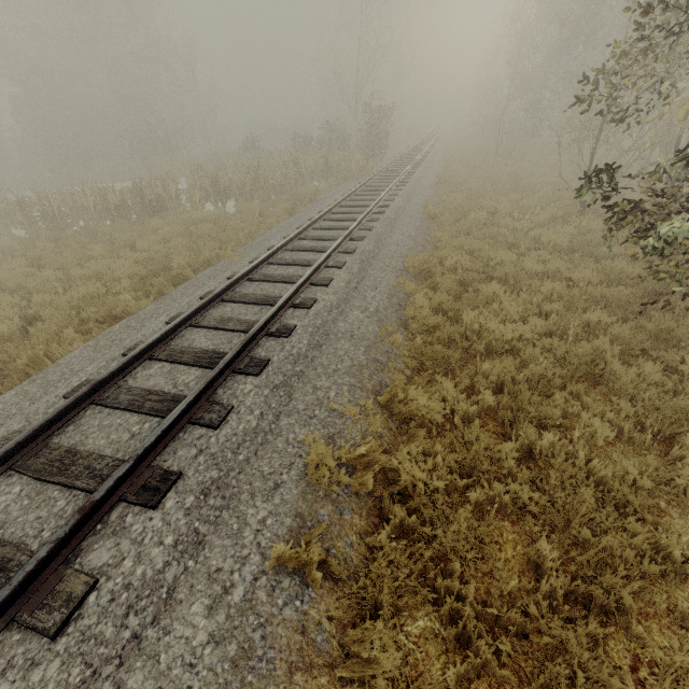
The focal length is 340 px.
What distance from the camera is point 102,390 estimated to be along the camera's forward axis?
481 centimetres

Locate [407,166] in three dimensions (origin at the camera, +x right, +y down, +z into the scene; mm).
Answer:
(3956, -11192, 21641)

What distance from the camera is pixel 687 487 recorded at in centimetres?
390

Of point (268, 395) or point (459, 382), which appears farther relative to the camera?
point (459, 382)

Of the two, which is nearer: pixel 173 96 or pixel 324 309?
pixel 324 309

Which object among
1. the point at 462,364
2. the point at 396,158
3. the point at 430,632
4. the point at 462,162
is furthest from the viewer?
the point at 396,158

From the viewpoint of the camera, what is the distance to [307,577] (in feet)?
9.82

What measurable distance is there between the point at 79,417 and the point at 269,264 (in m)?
5.40

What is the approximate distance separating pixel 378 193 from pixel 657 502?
14287 millimetres

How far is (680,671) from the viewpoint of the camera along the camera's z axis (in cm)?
245

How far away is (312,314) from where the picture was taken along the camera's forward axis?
6414 millimetres

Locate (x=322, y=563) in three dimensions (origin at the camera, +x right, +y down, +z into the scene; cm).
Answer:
(-20, 198, 311)

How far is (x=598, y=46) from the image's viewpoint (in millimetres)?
23219

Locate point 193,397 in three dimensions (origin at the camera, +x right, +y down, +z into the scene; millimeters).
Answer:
(-1904, 671, 4336)

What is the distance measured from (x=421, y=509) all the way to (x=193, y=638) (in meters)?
2.41

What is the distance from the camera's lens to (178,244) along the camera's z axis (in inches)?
451

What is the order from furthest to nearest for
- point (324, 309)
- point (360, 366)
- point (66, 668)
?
1. point (324, 309)
2. point (360, 366)
3. point (66, 668)

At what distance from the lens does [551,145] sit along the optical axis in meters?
27.6

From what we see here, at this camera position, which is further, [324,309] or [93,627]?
[324,309]

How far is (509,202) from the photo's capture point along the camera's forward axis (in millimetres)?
12844

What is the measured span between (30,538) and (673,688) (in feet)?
17.7

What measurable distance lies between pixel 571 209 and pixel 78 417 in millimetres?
14064
